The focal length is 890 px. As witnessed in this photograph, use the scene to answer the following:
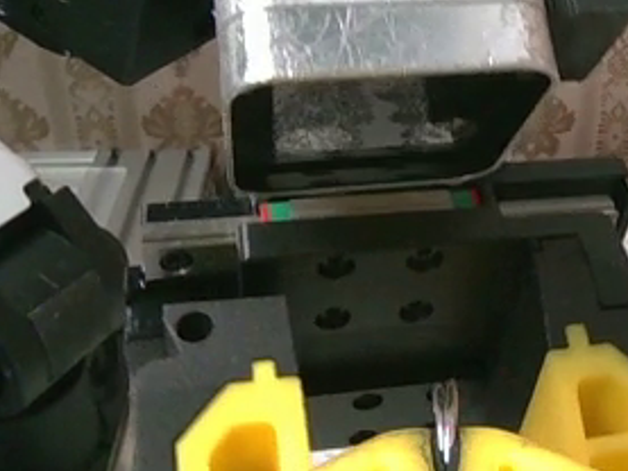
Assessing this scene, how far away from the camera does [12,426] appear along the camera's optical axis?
1.351 feet

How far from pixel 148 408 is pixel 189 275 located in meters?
0.030

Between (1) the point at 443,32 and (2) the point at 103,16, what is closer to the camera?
(1) the point at 443,32

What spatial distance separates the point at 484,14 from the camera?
0.344ft

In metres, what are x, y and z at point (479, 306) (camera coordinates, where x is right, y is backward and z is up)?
(0.033, -0.173, -0.014)

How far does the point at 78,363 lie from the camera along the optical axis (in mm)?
430

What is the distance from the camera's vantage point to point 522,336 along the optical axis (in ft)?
0.544

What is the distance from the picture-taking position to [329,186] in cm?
14.8

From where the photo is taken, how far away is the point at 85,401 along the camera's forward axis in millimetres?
432

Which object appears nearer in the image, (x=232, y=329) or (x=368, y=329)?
(x=232, y=329)

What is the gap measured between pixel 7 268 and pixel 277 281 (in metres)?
0.251

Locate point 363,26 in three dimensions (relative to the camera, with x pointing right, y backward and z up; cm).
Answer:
(0.6, -10.3, 2.5)

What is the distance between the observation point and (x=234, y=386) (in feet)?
0.470

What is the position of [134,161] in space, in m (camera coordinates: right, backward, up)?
(-0.138, -0.717, 0.059)

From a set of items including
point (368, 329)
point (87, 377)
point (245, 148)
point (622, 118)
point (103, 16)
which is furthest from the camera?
point (622, 118)

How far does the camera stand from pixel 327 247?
6.22 inches

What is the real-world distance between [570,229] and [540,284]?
0.047 ft

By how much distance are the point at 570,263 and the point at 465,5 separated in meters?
0.069

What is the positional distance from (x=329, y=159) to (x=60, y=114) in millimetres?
622

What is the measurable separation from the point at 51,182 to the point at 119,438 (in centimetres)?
27.7

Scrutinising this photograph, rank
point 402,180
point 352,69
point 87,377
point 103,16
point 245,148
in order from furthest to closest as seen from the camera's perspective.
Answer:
point 87,377
point 103,16
point 402,180
point 245,148
point 352,69

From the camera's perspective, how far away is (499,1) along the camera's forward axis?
0.346 ft

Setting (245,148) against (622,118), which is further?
(622,118)
